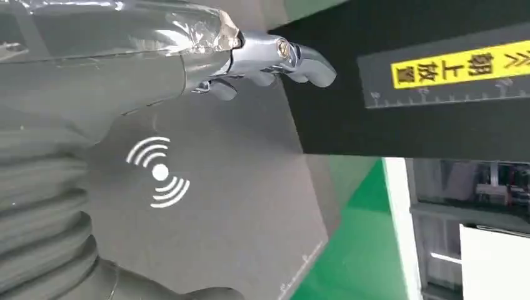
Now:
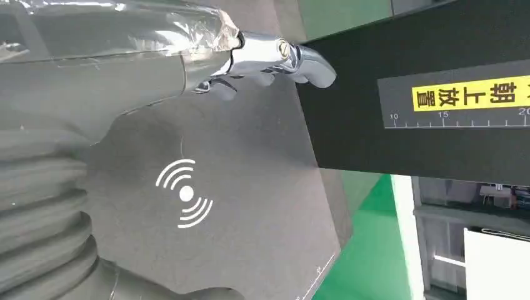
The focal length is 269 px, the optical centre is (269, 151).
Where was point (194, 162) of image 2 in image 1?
[169, 140]
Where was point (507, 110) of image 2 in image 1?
[485, 83]
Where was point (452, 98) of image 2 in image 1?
[431, 73]
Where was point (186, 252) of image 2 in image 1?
[160, 232]
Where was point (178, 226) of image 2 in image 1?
[151, 205]
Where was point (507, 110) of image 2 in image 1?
[485, 82]
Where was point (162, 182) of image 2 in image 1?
[134, 159]
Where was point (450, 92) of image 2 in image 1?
[429, 67]
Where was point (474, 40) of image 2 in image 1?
[450, 11]
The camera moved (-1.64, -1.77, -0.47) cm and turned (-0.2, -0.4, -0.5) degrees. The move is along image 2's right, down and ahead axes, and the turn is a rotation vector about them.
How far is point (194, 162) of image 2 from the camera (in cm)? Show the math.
In image 1: (169, 140)
Lens distortion: small
Without the rotation = (169, 140) rotated by (0.2, 0.4, 0.5) degrees = (171, 138)
Shift in y = 138 - 162 = -24 px
Pixels from centre = 138 - 151 = -13 px
Depth = (focal length * move down - pixels from centre * move ahead) / shift = (269 * (-1.77) - (-13) * (-0.47)) / (-24) = (-476.13 - 6.11) / (-24) = -482.24 / (-24) = 20.1 cm
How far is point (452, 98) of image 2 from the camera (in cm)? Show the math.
In image 1: (431, 73)
Lens distortion: small
Without the rotation = (431, 73) rotated by (0.2, 0.4, 0.5) degrees = (434, 73)
Shift in y = 73 - 98 = -25 px
Pixels from centre = 73 - 151 = -78 px
Depth = (focal length * move down - pixels from centre * move ahead) / shift = (269 * (-1.77) - (-78) * (-0.47)) / (-25) = (-476.13 - 36.66) / (-25) = -512.79 / (-25) = 20.5 cm
